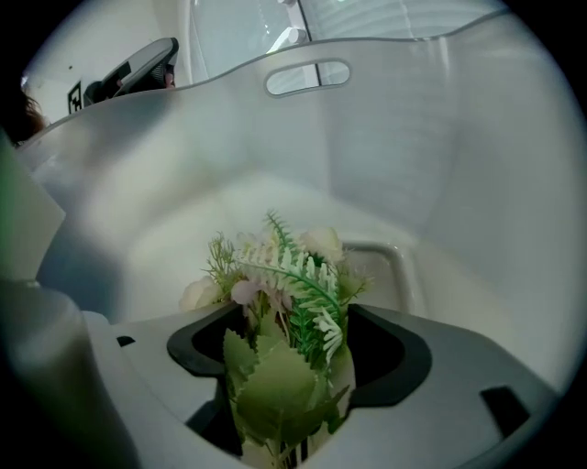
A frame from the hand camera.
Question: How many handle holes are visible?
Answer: There is one handle hole visible.

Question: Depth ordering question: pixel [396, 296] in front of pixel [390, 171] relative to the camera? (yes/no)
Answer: yes

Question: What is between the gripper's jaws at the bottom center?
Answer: A bunch of flowers with leaves

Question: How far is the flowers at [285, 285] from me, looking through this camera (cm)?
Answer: roughly 9.6 cm

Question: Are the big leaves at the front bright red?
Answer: No, the big leaves at the front are green.

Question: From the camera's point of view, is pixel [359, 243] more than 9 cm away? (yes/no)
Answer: yes

